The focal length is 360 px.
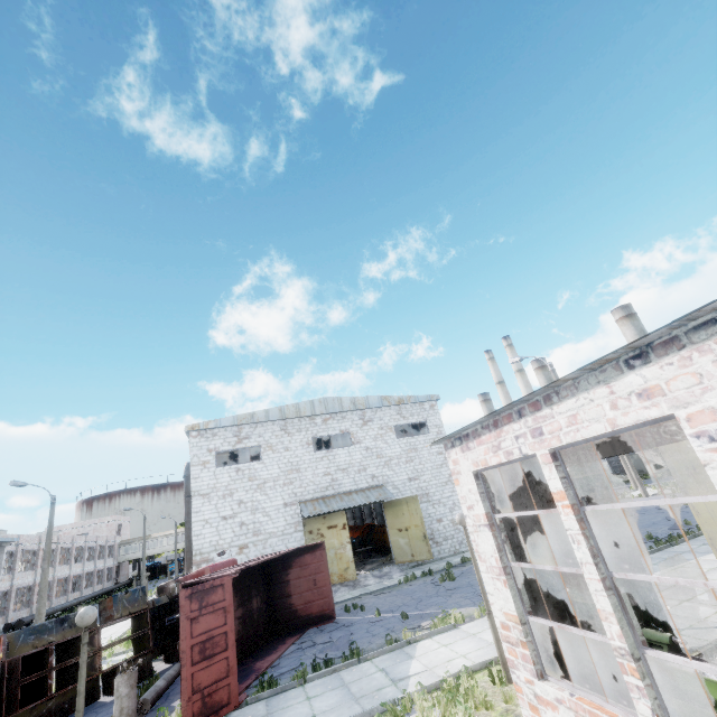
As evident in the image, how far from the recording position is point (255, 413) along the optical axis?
24953 mm

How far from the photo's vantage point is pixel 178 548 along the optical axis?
6788 centimetres

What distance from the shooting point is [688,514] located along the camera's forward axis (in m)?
20.6

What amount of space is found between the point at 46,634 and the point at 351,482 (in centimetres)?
1648

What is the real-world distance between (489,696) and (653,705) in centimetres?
480

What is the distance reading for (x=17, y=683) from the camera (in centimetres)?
1039

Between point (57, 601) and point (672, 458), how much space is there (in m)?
62.6

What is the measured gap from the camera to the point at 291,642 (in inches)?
527

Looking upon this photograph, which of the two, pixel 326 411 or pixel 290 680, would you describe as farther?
pixel 326 411

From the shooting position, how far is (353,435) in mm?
26500

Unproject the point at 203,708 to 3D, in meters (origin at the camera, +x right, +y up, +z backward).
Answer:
(-3.81, -8.61, -8.81)

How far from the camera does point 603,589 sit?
441 centimetres

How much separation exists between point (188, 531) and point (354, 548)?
14552 millimetres

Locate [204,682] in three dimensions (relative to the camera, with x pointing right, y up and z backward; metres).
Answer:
(-3.88, -8.17, -9.03)

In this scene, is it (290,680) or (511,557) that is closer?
(511,557)

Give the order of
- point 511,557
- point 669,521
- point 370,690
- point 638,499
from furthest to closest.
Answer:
point 638,499 → point 669,521 → point 370,690 → point 511,557

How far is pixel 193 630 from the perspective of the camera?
9.31 m

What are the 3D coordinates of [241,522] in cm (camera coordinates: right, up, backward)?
(-724, -1014, -2216)

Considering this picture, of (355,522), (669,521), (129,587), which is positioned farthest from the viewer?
(129,587)

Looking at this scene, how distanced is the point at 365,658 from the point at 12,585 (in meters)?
44.5

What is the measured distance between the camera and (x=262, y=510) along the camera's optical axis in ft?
74.7

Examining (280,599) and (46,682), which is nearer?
(46,682)

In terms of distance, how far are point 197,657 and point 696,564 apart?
16.2m
